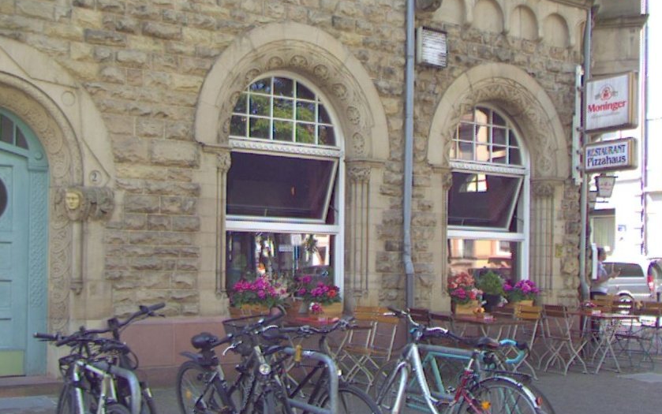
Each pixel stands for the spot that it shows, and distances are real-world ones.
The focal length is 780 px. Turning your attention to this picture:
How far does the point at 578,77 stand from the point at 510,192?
1.91 metres

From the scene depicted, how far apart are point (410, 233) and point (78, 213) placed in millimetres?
4558

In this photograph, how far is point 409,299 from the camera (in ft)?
34.4

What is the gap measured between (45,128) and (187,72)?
1726 mm

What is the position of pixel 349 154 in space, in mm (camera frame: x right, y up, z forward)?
(217, 631, 10079)

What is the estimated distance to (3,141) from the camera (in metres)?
7.84

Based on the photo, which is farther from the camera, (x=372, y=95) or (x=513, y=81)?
(x=513, y=81)

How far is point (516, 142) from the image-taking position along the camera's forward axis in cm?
1233

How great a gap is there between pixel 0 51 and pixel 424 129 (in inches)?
219

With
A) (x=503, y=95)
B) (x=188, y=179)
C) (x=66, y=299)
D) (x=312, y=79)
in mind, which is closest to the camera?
(x=66, y=299)

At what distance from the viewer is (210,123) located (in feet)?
29.0

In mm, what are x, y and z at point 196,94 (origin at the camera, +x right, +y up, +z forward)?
(-1519, 1217, 8708)

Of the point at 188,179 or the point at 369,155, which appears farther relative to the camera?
the point at 369,155

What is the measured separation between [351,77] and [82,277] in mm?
4272

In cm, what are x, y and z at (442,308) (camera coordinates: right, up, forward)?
(125, -113, 915)

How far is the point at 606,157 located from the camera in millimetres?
11819

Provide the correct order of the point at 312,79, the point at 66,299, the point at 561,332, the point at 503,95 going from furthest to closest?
the point at 503,95
the point at 561,332
the point at 312,79
the point at 66,299

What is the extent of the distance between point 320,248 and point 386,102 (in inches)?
79.2

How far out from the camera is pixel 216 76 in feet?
29.2

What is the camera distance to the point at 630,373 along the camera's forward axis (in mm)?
10416

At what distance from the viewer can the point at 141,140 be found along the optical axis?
830 centimetres

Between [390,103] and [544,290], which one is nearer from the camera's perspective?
[390,103]

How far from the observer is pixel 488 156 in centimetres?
1276
